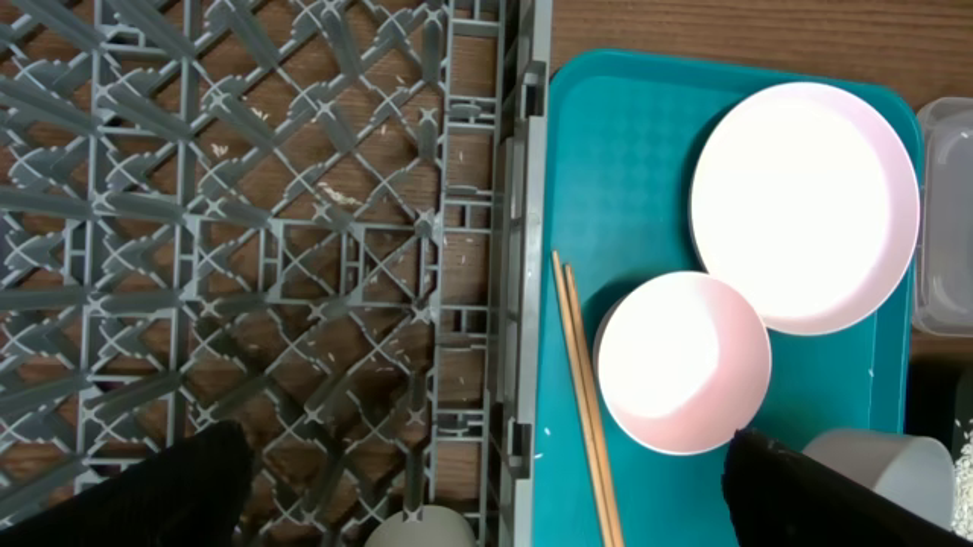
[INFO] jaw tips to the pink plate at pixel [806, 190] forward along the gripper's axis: 304 millimeters
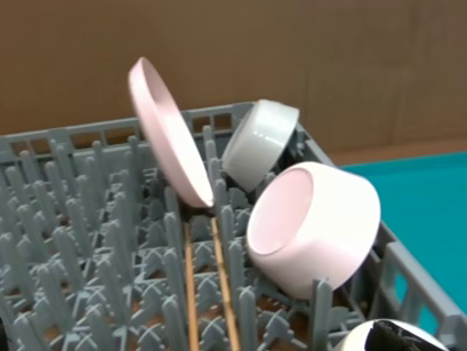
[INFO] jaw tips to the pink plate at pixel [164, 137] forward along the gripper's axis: 270 millimeters
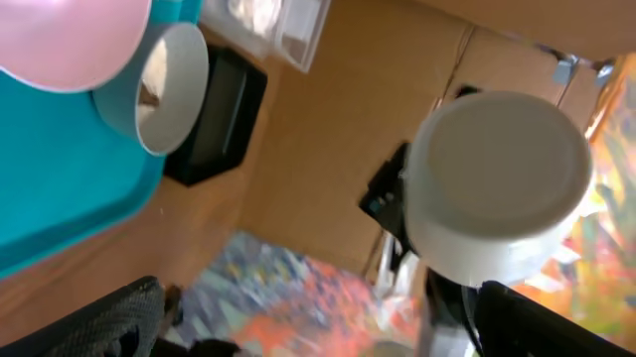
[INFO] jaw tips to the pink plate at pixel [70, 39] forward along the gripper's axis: 135 millimeters
